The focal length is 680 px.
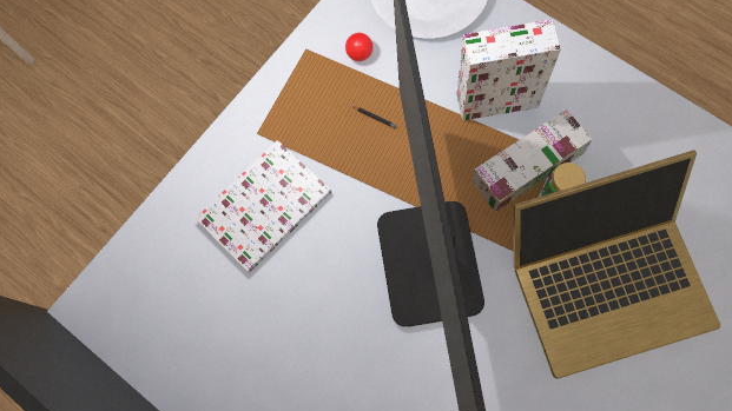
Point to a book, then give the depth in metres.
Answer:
(263, 205), 1.307 metres

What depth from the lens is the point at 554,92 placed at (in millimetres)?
1350

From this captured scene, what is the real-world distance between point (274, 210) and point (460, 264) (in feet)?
1.201

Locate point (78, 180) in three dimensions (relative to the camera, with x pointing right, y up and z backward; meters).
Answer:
(-0.864, 0.073, -2.067)

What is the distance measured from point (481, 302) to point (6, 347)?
0.761 metres

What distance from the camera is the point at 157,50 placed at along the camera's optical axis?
2.181m

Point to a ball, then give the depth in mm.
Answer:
(358, 47), 1353 mm

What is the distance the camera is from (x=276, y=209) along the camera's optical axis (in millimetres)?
1303

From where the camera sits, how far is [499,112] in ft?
4.367

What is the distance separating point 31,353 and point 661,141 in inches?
45.35

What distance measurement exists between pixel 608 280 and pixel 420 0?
682 mm

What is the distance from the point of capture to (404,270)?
1.253 metres

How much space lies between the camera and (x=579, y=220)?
1.164 m

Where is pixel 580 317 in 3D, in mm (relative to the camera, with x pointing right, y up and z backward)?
(382, -200, -1203)

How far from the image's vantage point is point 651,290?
3.963 feet

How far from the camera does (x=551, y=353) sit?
3.903ft

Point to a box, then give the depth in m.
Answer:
[531, 160], 1.234 m
